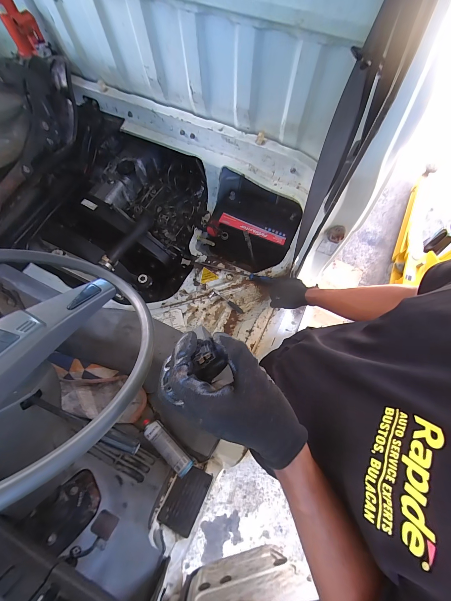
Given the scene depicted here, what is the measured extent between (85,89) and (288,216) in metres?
0.762

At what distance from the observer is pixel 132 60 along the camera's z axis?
2.075 feet

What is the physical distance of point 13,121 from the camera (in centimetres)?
54.3

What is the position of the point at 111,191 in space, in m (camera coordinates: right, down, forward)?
(-0.387, -0.371, 0.823)

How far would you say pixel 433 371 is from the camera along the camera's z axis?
7.62 inches

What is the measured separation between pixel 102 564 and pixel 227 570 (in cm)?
35.0

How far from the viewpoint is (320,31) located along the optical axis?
1.581ft

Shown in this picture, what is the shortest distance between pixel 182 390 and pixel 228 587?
0.745 metres

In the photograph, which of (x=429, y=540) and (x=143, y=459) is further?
(x=143, y=459)

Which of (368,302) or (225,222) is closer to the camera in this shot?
(368,302)

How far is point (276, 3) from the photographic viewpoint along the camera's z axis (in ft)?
1.445

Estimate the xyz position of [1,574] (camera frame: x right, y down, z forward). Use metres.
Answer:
(-0.283, 0.347, 0.306)

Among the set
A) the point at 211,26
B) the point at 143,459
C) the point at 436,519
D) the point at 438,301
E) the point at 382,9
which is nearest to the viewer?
the point at 436,519

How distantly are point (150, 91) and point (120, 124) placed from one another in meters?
0.175

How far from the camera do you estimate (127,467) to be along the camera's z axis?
0.819 meters

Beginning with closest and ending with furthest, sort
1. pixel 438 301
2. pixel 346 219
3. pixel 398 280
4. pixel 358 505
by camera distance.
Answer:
pixel 358 505, pixel 438 301, pixel 346 219, pixel 398 280

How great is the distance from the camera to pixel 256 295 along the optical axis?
0.835 metres

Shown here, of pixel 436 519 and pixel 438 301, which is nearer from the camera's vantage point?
pixel 436 519

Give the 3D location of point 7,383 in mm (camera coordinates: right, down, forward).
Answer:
(-253, 97, 281)

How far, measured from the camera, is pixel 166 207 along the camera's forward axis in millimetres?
887

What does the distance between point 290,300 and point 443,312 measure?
1.624 feet

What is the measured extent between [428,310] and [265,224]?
0.680m

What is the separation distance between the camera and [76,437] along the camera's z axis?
0.226 metres
